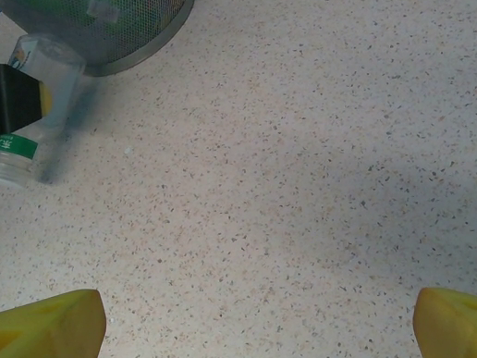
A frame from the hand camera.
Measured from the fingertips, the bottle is forty centimetres away.
